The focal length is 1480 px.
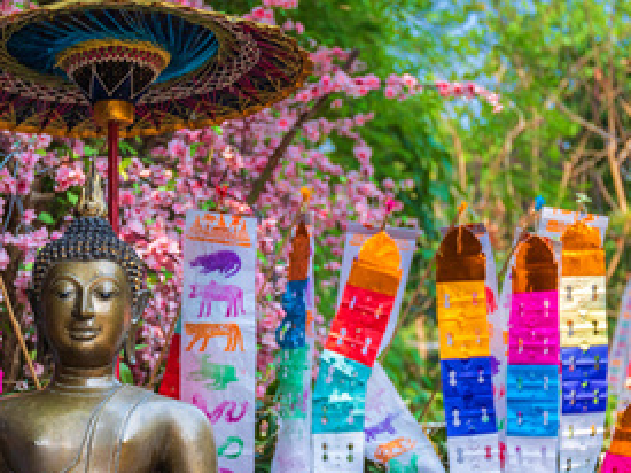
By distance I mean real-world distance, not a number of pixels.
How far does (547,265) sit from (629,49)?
40.1ft

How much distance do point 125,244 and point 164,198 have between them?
84.1 inches

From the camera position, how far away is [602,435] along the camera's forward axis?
488 cm

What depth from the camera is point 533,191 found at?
48.0 feet

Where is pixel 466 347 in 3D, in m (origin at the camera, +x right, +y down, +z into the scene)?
(0.48, 0.35, 4.65)

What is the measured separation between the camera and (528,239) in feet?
15.3

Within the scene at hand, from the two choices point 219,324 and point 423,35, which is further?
point 423,35

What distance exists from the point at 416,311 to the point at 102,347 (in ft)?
26.3

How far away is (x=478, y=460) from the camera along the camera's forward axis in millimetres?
4596

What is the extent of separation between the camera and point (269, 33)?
4554 millimetres

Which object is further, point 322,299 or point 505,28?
point 505,28

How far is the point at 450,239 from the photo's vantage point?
15.6 feet

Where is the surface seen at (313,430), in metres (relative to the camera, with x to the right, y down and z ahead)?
(-0.01, 0.61, 4.66)

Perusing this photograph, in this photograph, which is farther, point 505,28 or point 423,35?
point 505,28

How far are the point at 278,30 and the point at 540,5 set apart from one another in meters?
12.5

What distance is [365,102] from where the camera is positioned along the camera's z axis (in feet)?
29.2

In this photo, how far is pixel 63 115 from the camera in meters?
5.20

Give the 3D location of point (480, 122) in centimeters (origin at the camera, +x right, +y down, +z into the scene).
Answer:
(164, -112, 1465)

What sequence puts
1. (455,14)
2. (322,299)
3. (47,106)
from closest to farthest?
(47,106)
(322,299)
(455,14)

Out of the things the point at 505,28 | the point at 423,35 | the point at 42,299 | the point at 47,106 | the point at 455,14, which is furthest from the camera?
the point at 505,28

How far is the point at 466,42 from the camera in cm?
1517

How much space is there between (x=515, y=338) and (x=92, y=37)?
1616mm

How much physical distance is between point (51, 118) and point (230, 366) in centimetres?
114
